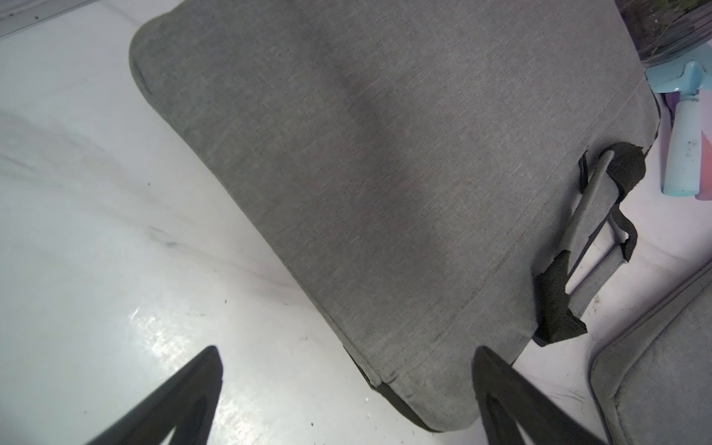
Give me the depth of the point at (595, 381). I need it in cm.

23.8 cm

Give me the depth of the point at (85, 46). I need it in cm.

14.4 cm

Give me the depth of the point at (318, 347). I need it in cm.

16.7 cm

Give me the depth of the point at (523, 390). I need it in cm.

7.3 cm

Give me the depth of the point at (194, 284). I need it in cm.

15.0 cm

